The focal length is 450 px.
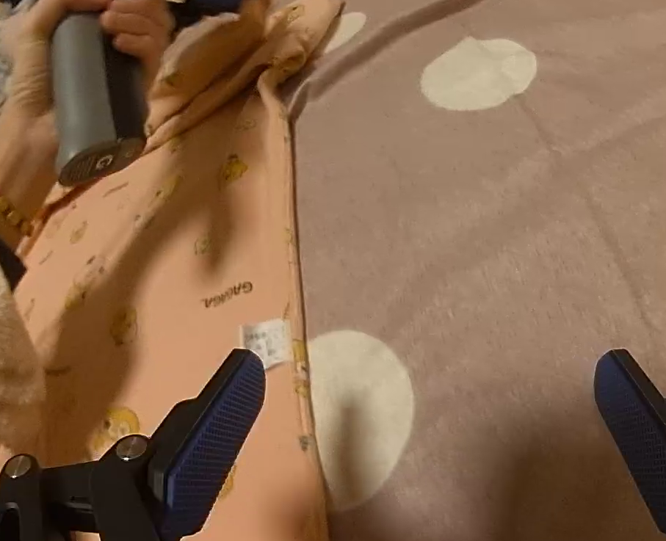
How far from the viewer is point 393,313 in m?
0.17

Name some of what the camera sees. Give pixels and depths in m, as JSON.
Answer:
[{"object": "shirt", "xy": [177, 256], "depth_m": 0.248}, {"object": "blanket", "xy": [581, 205], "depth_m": 0.151}]

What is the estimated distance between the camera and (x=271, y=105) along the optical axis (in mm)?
263

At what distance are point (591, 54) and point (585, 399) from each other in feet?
0.58

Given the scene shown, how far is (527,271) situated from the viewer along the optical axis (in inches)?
5.91

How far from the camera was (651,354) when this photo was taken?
0.11 m

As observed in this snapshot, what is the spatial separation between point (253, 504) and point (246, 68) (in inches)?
10.50

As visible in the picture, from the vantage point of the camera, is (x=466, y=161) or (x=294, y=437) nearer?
(x=294, y=437)

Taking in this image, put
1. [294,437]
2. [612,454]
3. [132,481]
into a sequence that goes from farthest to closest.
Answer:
[294,437] → [612,454] → [132,481]

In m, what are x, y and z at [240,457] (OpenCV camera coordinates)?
(-0.038, 0.072, 0.163)

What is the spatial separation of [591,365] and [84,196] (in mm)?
417

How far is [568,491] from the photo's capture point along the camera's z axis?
10.8cm

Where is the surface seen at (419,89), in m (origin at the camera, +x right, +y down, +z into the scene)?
(0.045, -0.100, 0.233)

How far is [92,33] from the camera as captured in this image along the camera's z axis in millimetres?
160

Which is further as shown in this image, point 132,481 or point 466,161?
point 466,161

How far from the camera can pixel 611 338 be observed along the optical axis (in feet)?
0.41

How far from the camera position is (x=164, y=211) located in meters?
0.28

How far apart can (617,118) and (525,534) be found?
17.1 centimetres
